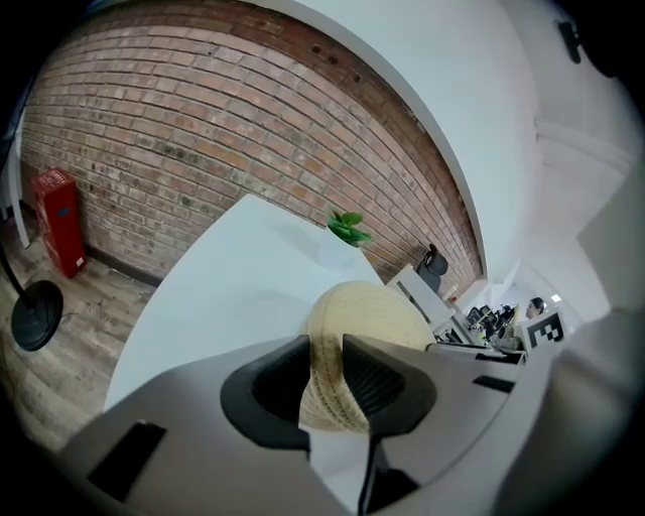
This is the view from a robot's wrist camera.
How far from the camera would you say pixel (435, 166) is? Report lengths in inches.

26.0 inches

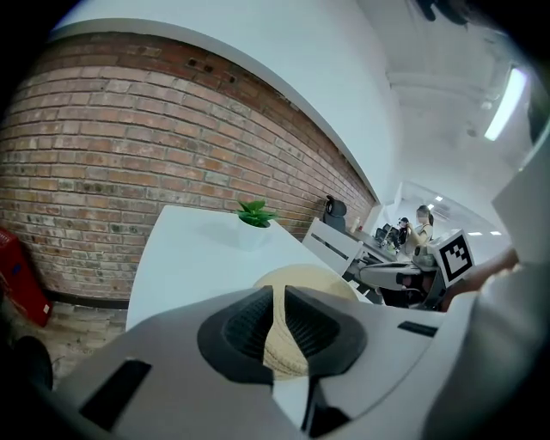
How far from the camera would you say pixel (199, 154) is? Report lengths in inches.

18.9 inches

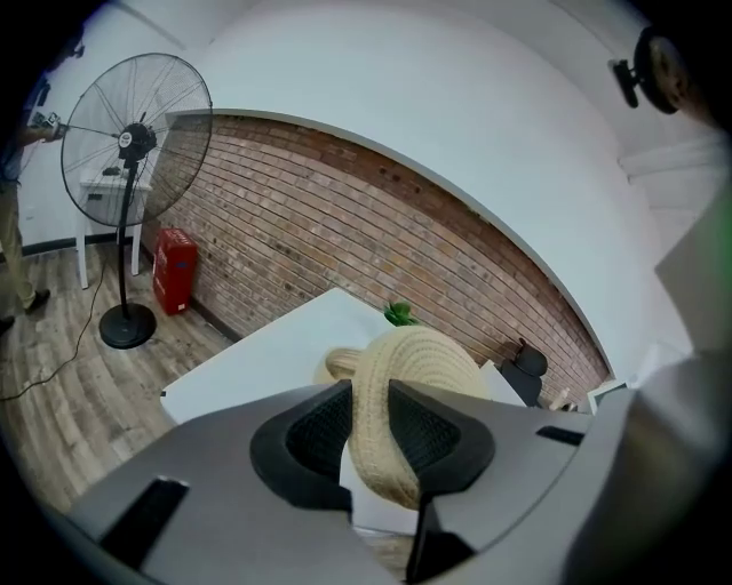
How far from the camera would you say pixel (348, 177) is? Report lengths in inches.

30.1 inches

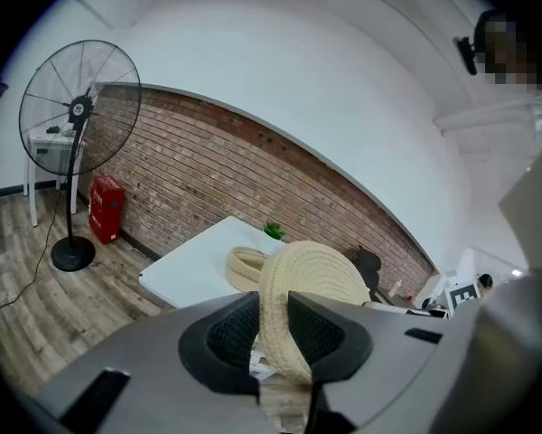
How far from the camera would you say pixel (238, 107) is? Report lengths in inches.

29.7 inches

